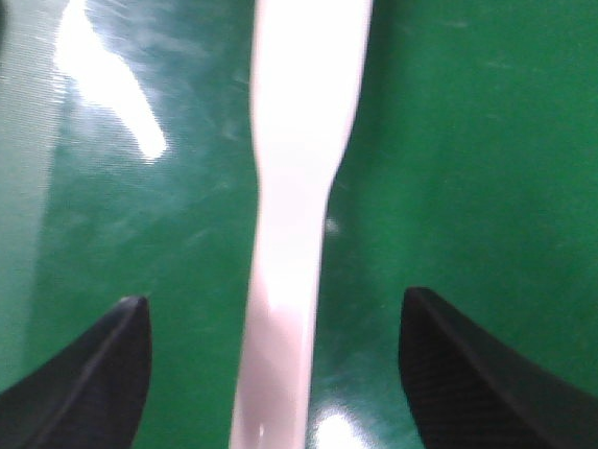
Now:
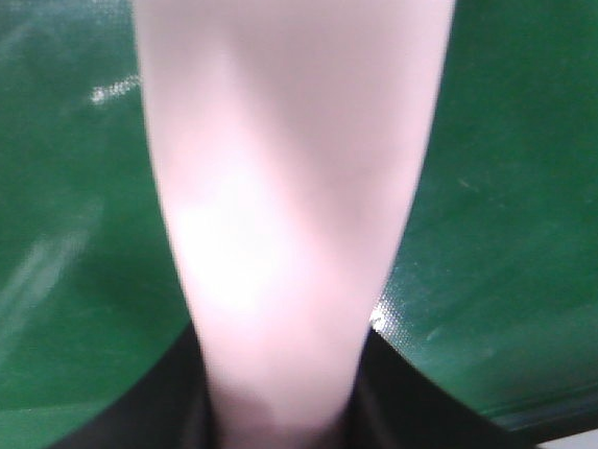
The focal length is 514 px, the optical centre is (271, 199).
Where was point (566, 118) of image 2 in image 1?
[479, 298]
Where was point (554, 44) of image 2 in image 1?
[466, 257]
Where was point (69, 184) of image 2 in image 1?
[203, 311]
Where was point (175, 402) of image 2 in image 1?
on the gripper
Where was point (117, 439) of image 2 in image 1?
on the gripper
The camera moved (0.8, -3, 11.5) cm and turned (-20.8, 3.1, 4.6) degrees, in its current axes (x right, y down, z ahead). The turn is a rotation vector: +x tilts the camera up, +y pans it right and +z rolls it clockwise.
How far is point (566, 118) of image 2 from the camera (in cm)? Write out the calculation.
In image 1: (479, 298)
Lens distortion: small
With the camera's turn undone = (479, 298) rotated by (20.8, -3.1, -4.6) degrees = (447, 94)
Parallax in x = 447 - 566 = -119 px
Pixels from centre = 447 - 271 = 176 px
Depth = (focal length * move right - pixels from centre * move ahead) / parallax = (514 * 0.8 - 176 * 11.5) / (-119) = (411.2 - 2024) / (-119) = -1612.8 / (-119) = 13.6 cm
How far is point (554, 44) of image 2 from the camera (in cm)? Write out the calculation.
In image 1: (466, 257)
Lens distortion: small
With the camera's turn undone = (466, 257) rotated by (20.8, -3.1, -4.6) degrees = (436, 53)
Parallax in x = 436 - 554 = -118 px
Pixels from centre = 436 - 271 = 165 px
Depth = (focal length * move right - pixels from centre * move ahead) / parallax = (514 * 0.8 - 165 * 11.5) / (-118) = (411.2 - 1897.5) / (-118) = -1486.3 / (-118) = 12.6 cm
